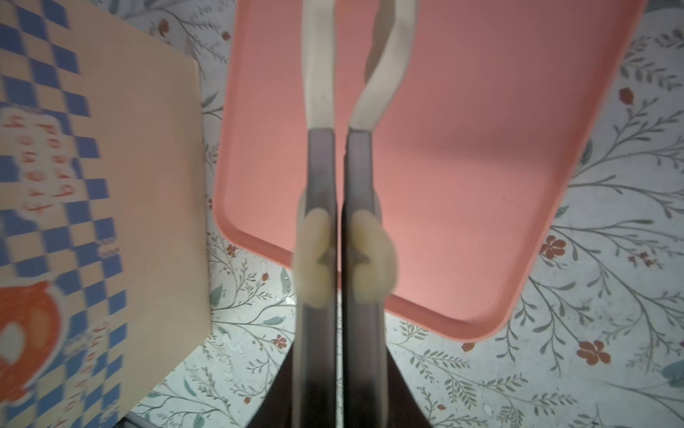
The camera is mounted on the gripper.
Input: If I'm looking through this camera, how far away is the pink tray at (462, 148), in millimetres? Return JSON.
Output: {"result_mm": 173}
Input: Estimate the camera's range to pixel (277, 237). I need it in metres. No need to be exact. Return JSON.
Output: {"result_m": 0.23}
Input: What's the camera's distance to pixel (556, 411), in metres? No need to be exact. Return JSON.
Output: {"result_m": 0.18}
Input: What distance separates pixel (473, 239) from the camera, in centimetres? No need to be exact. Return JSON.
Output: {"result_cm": 18}
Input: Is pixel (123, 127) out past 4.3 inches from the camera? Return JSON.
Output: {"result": true}
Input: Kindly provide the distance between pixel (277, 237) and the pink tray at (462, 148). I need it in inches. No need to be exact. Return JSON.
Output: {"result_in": 7}
